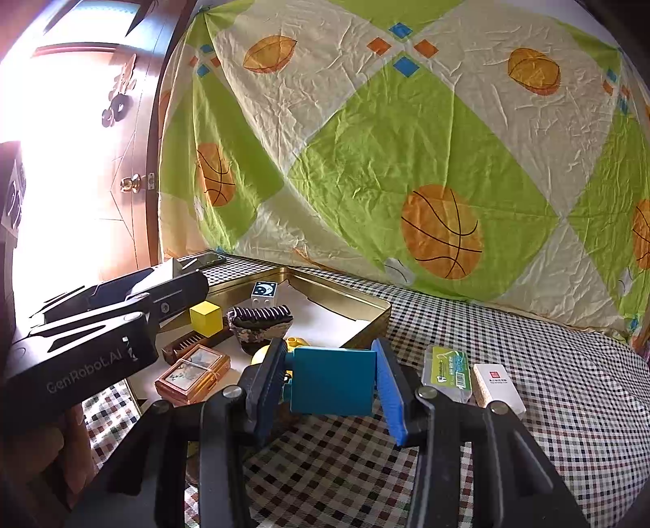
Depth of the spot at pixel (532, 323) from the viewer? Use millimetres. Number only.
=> 359
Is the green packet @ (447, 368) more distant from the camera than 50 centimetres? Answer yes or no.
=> No.
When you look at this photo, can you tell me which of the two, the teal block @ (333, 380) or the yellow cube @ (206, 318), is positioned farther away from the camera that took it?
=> yellow cube
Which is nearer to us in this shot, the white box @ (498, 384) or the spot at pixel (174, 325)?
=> white box @ (498, 384)
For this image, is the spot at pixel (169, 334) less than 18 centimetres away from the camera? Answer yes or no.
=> No.
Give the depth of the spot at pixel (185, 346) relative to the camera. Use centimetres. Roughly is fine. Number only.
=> 23
